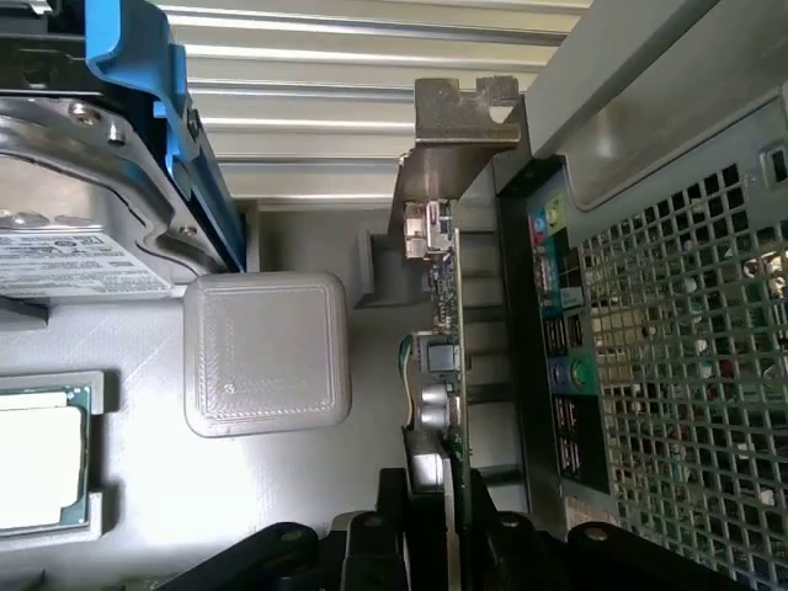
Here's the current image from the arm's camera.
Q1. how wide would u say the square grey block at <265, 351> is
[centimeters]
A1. roughly 2.9 cm

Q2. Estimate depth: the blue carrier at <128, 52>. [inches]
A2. roughly 3.0 in

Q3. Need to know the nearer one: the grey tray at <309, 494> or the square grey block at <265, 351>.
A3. the square grey block

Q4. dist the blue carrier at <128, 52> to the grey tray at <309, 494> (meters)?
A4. roughly 0.185 m

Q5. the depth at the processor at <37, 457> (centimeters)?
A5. roughly 18.7 cm

